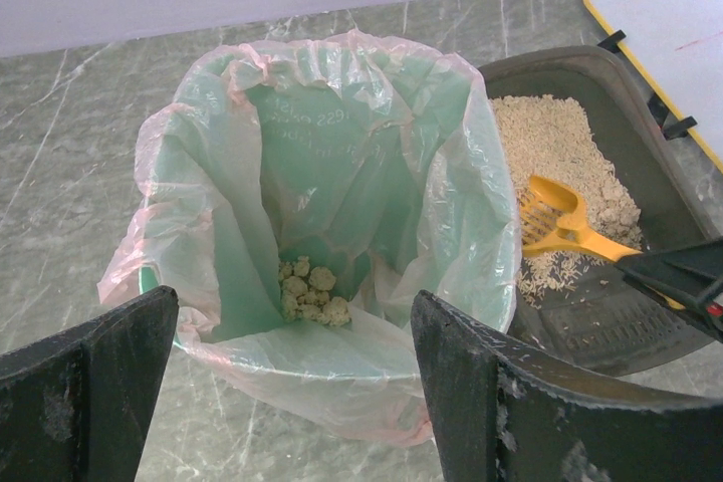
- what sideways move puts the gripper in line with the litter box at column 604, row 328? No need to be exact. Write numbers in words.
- twenty-nine centimetres to the right
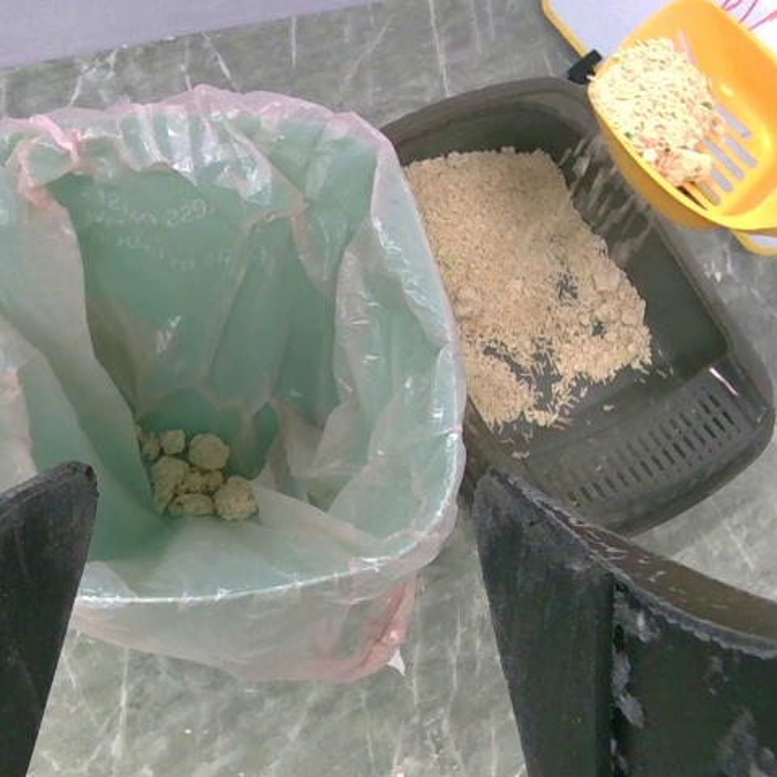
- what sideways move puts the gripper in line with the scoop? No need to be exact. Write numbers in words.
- twenty-four centimetres to the right
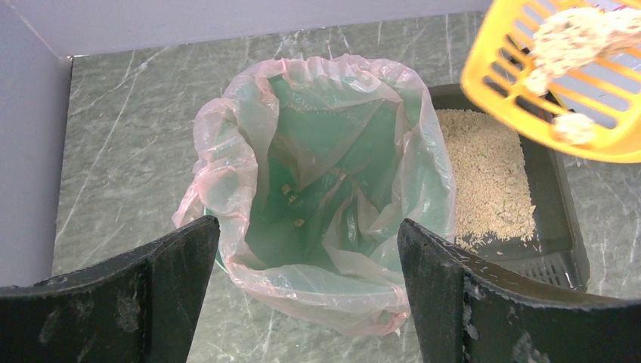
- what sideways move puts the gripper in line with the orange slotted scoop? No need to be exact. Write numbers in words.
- sixteen centimetres to the right
